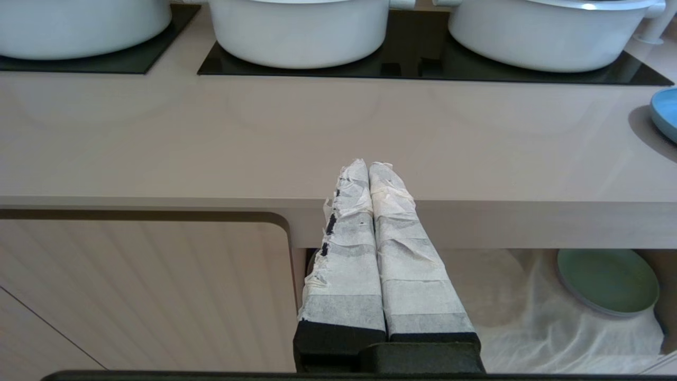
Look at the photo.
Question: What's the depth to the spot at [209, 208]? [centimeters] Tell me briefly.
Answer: Around 38.6 centimeters.

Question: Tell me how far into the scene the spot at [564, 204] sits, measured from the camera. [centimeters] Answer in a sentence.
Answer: The spot at [564, 204] sits about 38.6 centimeters away.

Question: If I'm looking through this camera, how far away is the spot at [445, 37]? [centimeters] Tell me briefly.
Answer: Approximately 71.1 centimeters.

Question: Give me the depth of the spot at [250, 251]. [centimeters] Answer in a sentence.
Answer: The camera is 42.5 centimeters from the spot at [250, 251].

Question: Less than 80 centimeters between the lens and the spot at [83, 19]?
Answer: yes

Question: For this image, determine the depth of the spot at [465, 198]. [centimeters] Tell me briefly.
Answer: About 38.1 centimeters.

